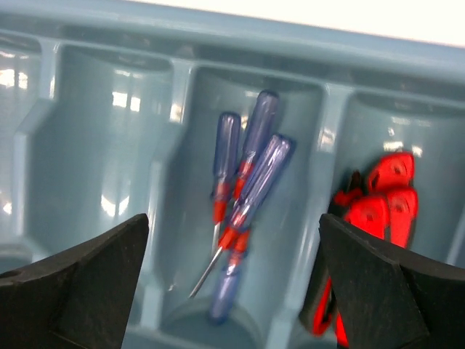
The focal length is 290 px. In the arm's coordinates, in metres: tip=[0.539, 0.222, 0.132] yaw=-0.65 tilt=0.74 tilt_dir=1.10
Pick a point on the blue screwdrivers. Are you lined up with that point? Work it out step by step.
Blue screwdrivers: at (251, 182)
Where the gripper would land if it went straight down: (254, 186)
Error right in the picture ≈ -0.002 m
Error up in the picture ≈ 0.003 m
Picture right, in the arm's axes = (cos(yaw), sin(yaw)) = (cos(-0.65), sin(-0.65)) = (0.796, -0.605)
Picture up, in the arm's axes = (-sin(yaw), cos(yaw)) = (0.605, 0.796)
Move = error right · picture right + error up · picture up = -0.002 · (0.796, -0.605) + 0.003 · (0.605, 0.796) = (0.000, 0.004) m
Target = tip + move = (0.539, 0.222) + (0.000, 0.004) = (0.539, 0.226) m
Distance to move = √(0.000² + 0.004²) = 0.004 m
Lined up (within 0.02 m)? 0.004 < 0.02, so yes
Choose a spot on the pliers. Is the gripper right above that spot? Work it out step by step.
Pliers: at (378, 211)
Where the gripper would land if it went straight down: (254, 186)
Error right in the picture ≈ 0.099 m
Error up in the picture ≈ -0.011 m
Picture right, in the arm's axes = (cos(yaw), sin(yaw)) = (cos(-0.65), sin(-0.65)) = (0.796, -0.605)
Picture up, in the arm's axes = (-sin(yaw), cos(yaw)) = (0.605, 0.796)
Move = error right · picture right + error up · picture up = 0.099 · (0.796, -0.605) + (-0.011) · (0.605, 0.796) = (0.072, -0.069) m
Target = tip + move = (0.539, 0.222) + (0.072, -0.069) = (0.611, 0.153) m
Distance to move = √(0.072² + (-0.069)²) = 0.100 m
Lined up (within 0.02 m)? 0.100 ≥ 0.02, so no
